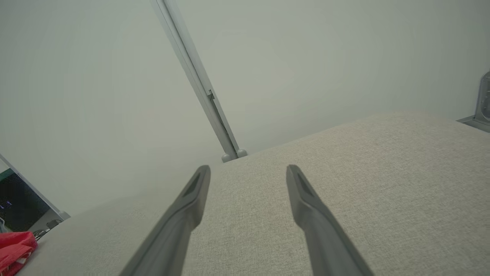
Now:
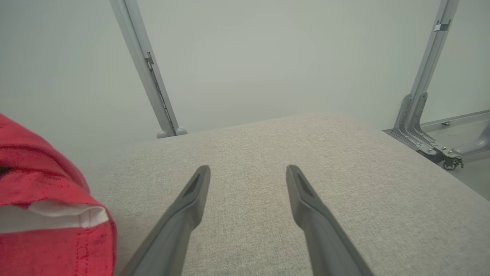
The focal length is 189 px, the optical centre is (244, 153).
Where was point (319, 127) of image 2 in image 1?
[385, 129]
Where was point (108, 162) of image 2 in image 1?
hidden
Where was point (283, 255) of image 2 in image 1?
[372, 256]
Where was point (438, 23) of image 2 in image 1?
out of view
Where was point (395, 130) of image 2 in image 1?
[477, 116]
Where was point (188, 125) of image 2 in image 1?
[249, 146]
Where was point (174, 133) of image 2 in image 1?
[236, 155]
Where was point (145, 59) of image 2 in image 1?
[208, 96]
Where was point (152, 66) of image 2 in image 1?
[214, 100]
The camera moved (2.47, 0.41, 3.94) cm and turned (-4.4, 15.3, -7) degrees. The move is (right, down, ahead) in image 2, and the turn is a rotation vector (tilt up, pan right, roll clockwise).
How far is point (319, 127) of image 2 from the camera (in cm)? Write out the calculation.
In image 1: (385, 129)
Lens distortion: small
Corrected for the turn = (385, 129) rotated by (4.4, -15.3, 7) degrees = (321, 131)
Shift in y = 131 - 127 = 4 px, too small to triangulate
Depth: about 36.7 cm
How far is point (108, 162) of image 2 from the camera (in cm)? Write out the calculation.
In image 1: hidden, so can't triangulate
Depth: about 33.4 cm
